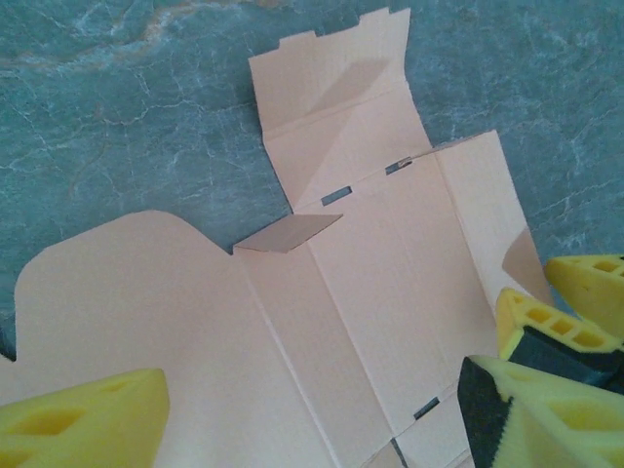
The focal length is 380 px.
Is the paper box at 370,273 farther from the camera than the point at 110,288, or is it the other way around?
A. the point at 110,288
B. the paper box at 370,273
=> B
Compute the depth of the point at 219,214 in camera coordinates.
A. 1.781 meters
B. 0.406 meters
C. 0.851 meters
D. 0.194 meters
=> D
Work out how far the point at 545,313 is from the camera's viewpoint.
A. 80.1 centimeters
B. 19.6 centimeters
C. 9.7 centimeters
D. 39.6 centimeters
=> B
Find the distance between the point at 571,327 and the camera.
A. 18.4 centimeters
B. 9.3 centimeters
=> A
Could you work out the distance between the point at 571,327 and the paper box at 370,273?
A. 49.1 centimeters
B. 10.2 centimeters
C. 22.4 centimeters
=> B
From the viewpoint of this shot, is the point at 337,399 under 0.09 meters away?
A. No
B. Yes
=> A
